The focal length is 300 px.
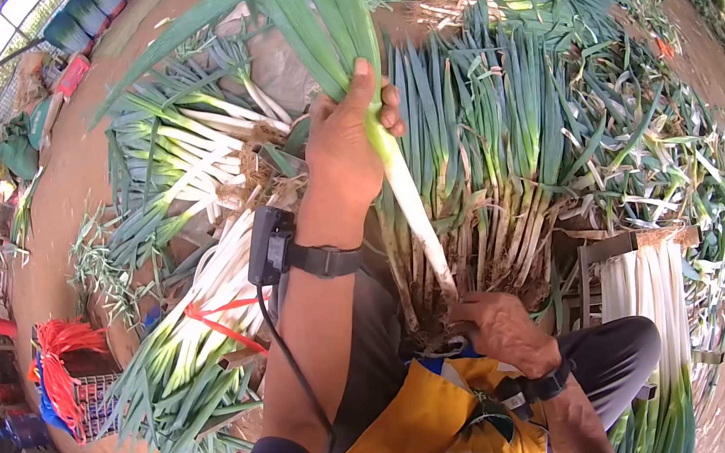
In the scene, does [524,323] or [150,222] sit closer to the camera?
[524,323]

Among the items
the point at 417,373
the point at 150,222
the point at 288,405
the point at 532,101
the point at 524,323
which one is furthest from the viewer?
the point at 150,222

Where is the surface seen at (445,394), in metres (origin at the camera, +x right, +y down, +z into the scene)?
(0.117, 0.235, 0.360)

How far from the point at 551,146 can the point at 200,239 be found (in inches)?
43.32

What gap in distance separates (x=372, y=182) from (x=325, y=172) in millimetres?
49

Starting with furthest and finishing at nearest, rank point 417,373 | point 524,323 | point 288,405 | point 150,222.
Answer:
1. point 150,222
2. point 417,373
3. point 524,323
4. point 288,405

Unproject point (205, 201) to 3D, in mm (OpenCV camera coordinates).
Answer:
(-479, -76, 827)

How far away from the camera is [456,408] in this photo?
0.355 meters

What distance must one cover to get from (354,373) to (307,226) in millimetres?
171

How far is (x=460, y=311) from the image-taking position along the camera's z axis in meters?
0.386

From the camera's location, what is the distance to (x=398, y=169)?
283mm

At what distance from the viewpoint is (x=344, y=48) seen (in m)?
0.225

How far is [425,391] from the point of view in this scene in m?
0.354

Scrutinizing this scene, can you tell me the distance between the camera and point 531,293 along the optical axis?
65.6 cm

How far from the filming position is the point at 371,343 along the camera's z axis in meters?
0.319

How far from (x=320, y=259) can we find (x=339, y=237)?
0.024m

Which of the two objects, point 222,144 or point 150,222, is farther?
point 150,222

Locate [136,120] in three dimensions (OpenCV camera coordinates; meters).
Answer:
(-0.832, -0.392, 0.818)

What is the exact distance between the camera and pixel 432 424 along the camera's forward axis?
331 mm

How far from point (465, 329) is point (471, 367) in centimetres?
17.0

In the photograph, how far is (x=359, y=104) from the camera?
0.226 m

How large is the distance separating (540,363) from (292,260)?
0.306 m

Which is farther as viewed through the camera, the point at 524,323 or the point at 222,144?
the point at 222,144
